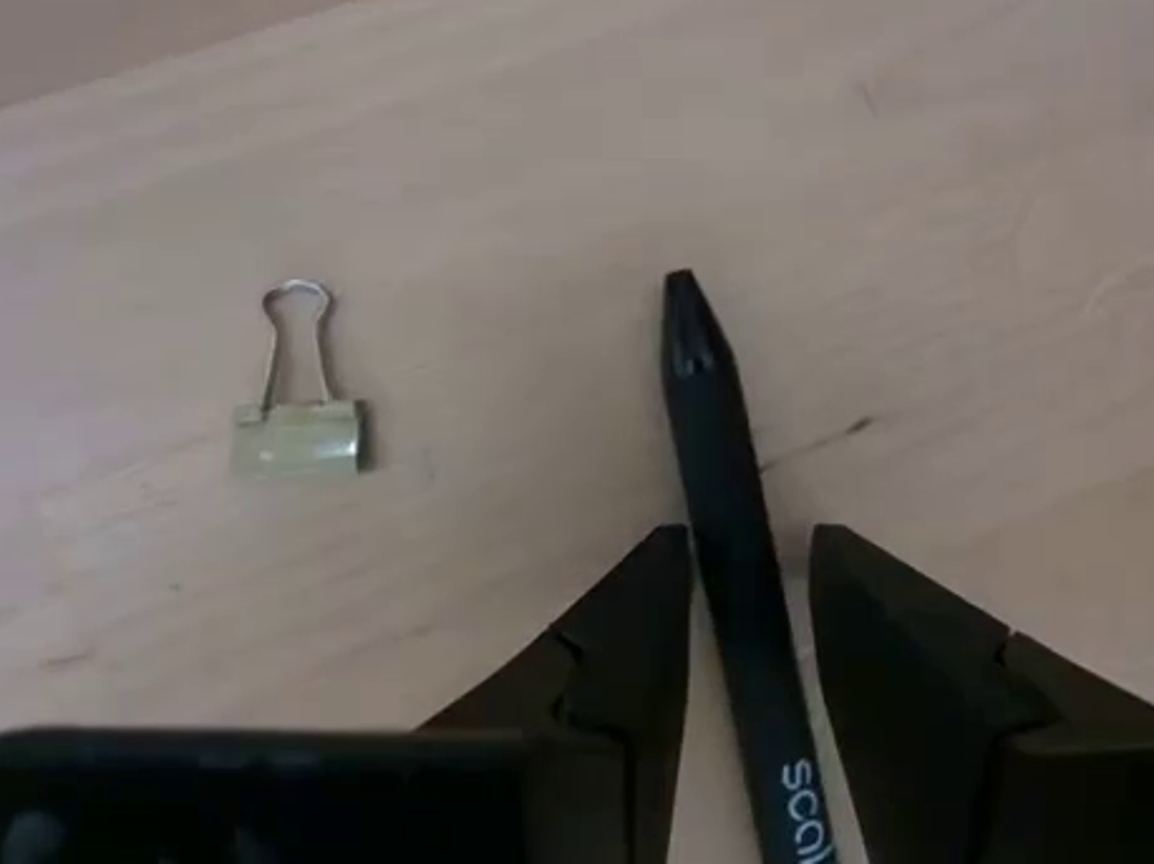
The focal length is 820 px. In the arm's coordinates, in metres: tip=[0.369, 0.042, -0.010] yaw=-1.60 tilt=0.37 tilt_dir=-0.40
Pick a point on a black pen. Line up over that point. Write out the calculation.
Black pen: at (719, 462)
Where the gripper would land: (725, 561)
Gap right in the picture ≈ -0.002 m
Gap up in the picture ≈ 0.014 m
Picture right, in the arm's axes = (cos(yaw), sin(yaw)) = (cos(-1.60), sin(-1.60)) = (-0.029, -1.000)
Picture up, in the arm's axes = (-sin(yaw), cos(yaw)) = (1.000, -0.029)
Move = gap right × picture right + gap up × picture up = -0.002 × (-0.029, -1.000) + 0.014 × (1.000, -0.029) = (0.014, 0.002) m
New position = tip + move = (0.369, 0.042) + (0.014, 0.002) = (0.383, 0.044) m
Length of the move = √(0.014² + 0.002²) = 0.014 m
Lined up before moving (within 0.02 m)? 0.014 < 0.02, so yes
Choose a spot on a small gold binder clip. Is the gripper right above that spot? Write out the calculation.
Small gold binder clip: at (293, 437)
Where the gripper would land: (725, 561)
Gap right in the picture ≈ -0.056 m
Gap up in the picture ≈ 0.017 m
Picture right, in the arm's axes = (cos(yaw), sin(yaw)) = (cos(-1.60), sin(-1.60)) = (-0.029, -1.000)
Picture up, in the arm's axes = (-sin(yaw), cos(yaw)) = (1.000, -0.029)
Move = gap right × picture right + gap up × picture up = -0.056 × (-0.029, -1.000) + 0.017 × (1.000, -0.029) = (0.019, 0.056) m
New position = tip + move = (0.369, 0.042) + (0.019, 0.056) = (0.388, 0.098) m
Length of the move = √(0.019² + 0.056²) = 0.059 m
Lined up (within 0.02 m)? 0.059 ≥ 0.02, so no
